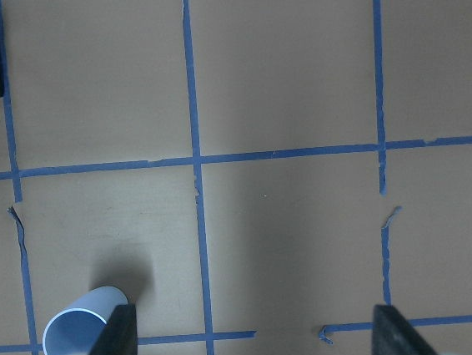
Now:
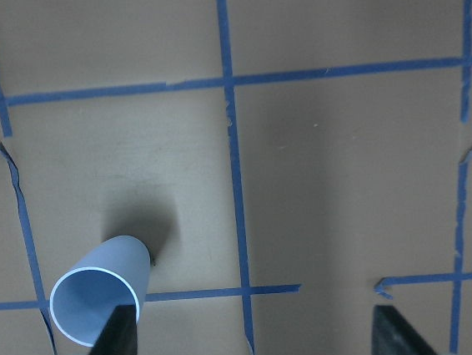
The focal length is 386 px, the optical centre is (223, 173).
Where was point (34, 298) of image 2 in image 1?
[27, 342]
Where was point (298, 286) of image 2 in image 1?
[254, 332]
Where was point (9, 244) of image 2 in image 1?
[10, 292]
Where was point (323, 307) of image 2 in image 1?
[277, 352]
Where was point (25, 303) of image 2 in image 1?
[19, 347]
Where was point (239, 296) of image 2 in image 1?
[204, 342]
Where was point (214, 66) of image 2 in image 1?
[186, 148]
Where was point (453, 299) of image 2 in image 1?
hidden
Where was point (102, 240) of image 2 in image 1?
[90, 289]
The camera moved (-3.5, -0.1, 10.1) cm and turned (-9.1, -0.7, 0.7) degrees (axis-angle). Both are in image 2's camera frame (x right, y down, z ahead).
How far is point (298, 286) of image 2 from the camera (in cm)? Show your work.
Match in image 1: (254, 332)
Lens distortion: small
Without the rotation = (254, 332) rotated by (9.1, 0.7, -0.7) degrees = (259, 264)
Shift in x = 259 − 298 = -39 px
Pixels from centre = 259 − 223 = 36 px
Depth = (focal length × move right − pixels from centre × move ahead) / shift = (386 × (-3.5) − 36 × 10.1) / (-39) = (-1351 − 363.6) / (-39) = -1714.6 / (-39) = 44.0 cm
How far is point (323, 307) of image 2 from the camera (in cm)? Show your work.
Match in image 1: (277, 352)
Lens distortion: small
Without the rotation = (277, 352) rotated by (9.1, 0.7, -0.7) degrees = (280, 282)
Shift in x = 280 − 323 = -43 px
Pixels from centre = 280 − 223 = 57 px
Depth = (focal length × move right − pixels from centre × move ahead) / shift = (386 × (-3.5) − 57 × 10.1) / (-43) = (-1351 − 575.7) / (-43) = -1926.7 / (-43) = 44.8 cm
